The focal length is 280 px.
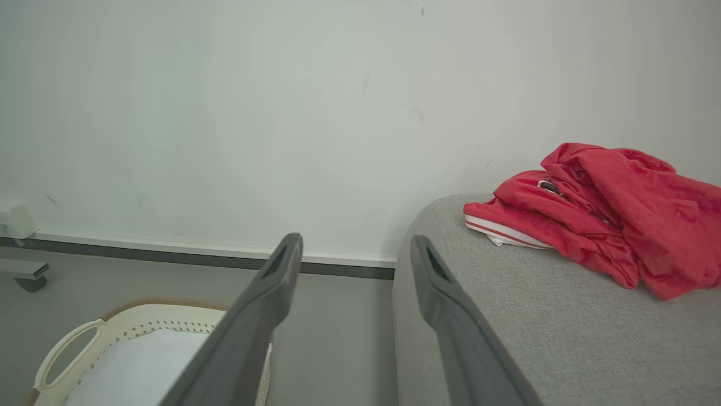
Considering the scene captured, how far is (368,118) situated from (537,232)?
1.195 feet

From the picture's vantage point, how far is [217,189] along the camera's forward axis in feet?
2.073

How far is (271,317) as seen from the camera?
0.266ft

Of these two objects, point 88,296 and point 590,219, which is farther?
point 88,296

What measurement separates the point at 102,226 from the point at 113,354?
0.440 metres

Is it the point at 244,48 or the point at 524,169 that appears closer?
the point at 244,48

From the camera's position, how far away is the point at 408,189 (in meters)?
0.608

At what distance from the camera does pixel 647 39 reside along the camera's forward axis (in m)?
0.427

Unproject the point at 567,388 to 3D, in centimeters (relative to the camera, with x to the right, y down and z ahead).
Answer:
(15.4, 12.1, 19.3)

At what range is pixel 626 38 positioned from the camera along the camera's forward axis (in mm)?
430

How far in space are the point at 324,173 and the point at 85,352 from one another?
1.648 feet

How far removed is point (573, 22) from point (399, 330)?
57.6 cm

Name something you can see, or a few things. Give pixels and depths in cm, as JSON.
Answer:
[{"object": "clothing", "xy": [608, 220], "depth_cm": 26.5}, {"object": "seat", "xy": [563, 321], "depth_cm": 23.4}]

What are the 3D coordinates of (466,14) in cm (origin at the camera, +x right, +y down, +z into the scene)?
(17.3, -34.0, 43.3)

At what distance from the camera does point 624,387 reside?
0.606 feet

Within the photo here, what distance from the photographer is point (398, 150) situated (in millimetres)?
562

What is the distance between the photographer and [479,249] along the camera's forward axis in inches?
13.06

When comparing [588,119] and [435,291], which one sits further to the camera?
[588,119]
